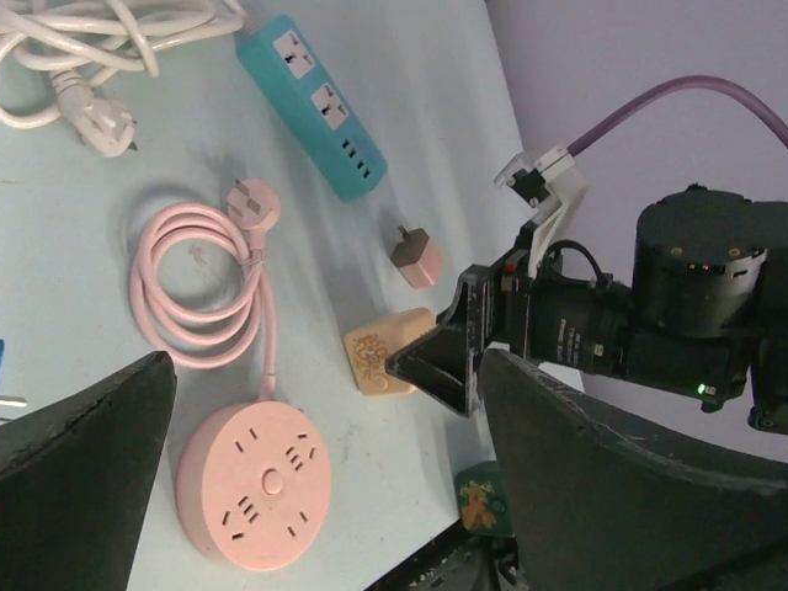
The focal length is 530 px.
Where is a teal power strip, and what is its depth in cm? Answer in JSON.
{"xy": [277, 56], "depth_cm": 41.5}
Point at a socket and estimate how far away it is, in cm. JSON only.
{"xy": [251, 486], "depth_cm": 31.7}
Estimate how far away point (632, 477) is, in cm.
7.2
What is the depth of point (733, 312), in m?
0.26
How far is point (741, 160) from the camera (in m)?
0.67
